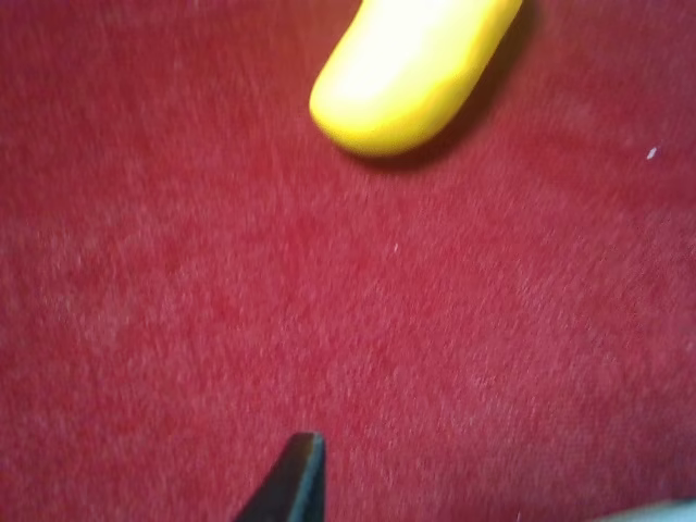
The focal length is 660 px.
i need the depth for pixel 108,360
28.3 centimeters
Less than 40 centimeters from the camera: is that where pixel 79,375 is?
yes
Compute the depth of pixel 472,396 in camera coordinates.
29.4 centimeters
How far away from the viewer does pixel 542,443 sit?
29.4 centimeters
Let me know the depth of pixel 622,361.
30.1 centimeters
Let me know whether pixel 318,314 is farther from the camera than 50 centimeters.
no
